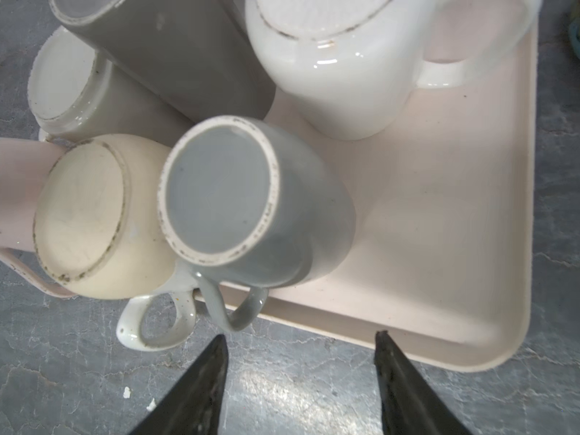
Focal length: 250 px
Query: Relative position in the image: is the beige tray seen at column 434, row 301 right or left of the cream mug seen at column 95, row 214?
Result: right
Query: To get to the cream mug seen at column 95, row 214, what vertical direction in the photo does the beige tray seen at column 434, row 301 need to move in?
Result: up
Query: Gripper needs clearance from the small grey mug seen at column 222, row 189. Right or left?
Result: right
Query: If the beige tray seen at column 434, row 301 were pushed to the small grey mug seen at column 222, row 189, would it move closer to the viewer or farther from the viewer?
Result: closer
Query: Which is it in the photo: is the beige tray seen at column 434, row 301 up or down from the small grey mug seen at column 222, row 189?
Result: down
